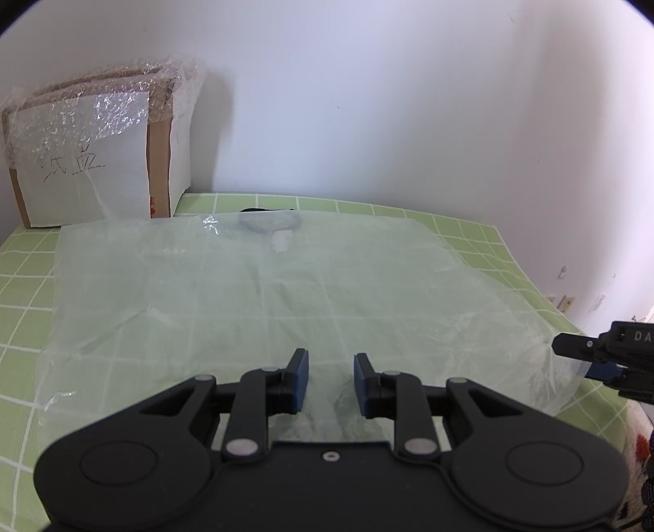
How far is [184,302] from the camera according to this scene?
206 millimetres

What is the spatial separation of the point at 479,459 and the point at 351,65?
41.3cm

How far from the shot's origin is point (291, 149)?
0.388 metres

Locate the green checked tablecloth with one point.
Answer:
(25, 287)

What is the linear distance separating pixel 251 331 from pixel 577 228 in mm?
810

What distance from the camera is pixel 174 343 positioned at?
17.4cm

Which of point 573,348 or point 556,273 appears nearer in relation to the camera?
point 573,348

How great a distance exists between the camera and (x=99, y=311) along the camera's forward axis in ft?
0.560

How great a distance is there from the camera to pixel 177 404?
7.5cm

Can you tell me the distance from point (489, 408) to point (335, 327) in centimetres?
15.1

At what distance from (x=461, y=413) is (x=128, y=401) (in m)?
0.164

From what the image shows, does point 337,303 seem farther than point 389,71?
No

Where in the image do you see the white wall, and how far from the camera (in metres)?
[368, 102], 0.362 metres

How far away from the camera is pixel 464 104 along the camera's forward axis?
38.0 cm

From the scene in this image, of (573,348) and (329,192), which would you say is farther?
(329,192)

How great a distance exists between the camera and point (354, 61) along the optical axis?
0.320 meters

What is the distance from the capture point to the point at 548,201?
0.524m

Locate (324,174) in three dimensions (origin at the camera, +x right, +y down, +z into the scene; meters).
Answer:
(-0.015, -0.147, 0.422)

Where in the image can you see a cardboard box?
[94,152]

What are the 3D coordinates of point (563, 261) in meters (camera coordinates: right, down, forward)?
(0.625, -0.041, 0.657)
